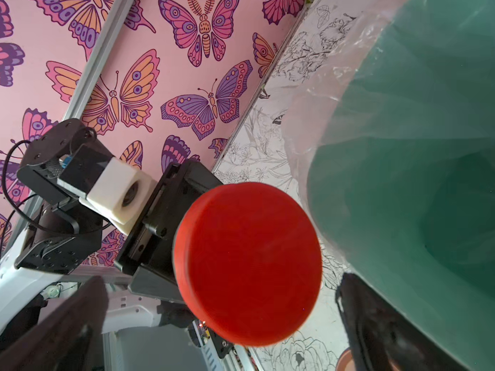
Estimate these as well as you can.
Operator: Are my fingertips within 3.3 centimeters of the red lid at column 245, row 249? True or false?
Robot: True.
